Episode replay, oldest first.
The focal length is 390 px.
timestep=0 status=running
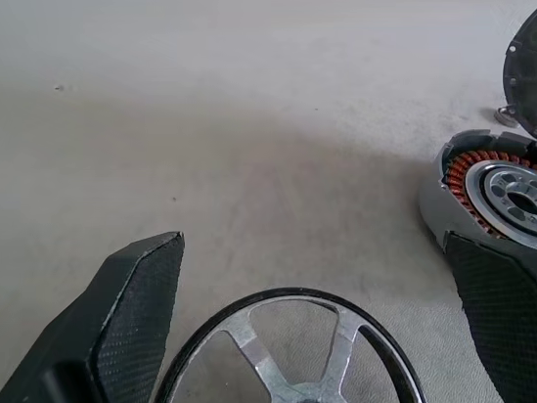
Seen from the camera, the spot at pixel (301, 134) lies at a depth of 22cm.
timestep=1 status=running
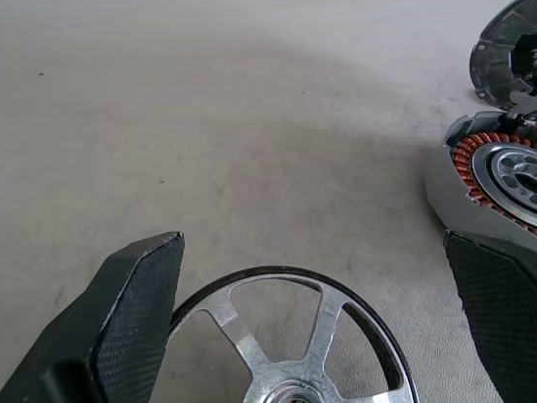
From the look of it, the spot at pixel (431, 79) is 25cm from the camera.
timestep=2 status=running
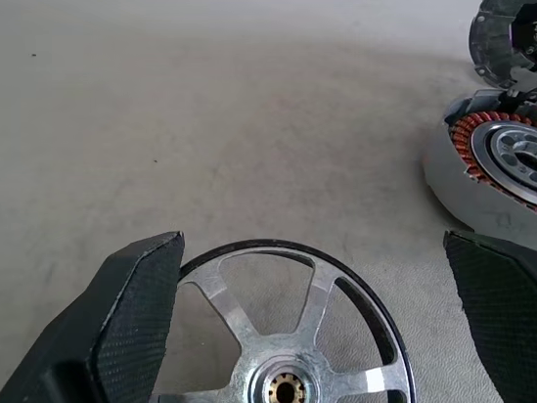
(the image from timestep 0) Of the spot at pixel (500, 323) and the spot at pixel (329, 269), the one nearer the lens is the spot at pixel (500, 323).
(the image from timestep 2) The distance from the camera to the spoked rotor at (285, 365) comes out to 9cm.
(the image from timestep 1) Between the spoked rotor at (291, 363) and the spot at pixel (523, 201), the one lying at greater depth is the spot at pixel (523, 201).
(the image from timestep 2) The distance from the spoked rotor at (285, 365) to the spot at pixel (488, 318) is 5cm.
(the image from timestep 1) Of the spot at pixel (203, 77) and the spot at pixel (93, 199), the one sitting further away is the spot at pixel (203, 77).
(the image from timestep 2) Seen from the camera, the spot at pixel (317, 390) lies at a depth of 9cm.
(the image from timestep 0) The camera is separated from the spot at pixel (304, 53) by 28cm.
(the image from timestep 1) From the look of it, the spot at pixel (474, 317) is 9cm from the camera.
